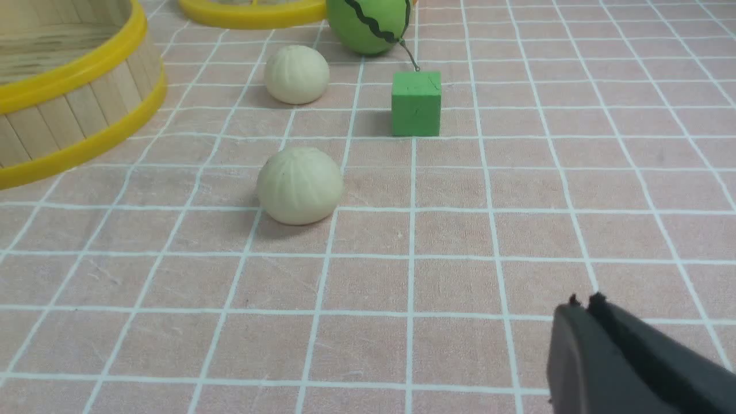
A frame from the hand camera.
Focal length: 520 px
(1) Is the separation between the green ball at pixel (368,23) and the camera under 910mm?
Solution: yes
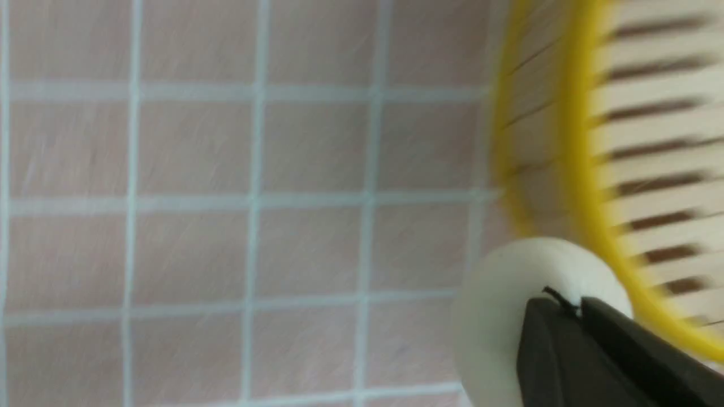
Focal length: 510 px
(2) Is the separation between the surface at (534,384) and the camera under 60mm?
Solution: no
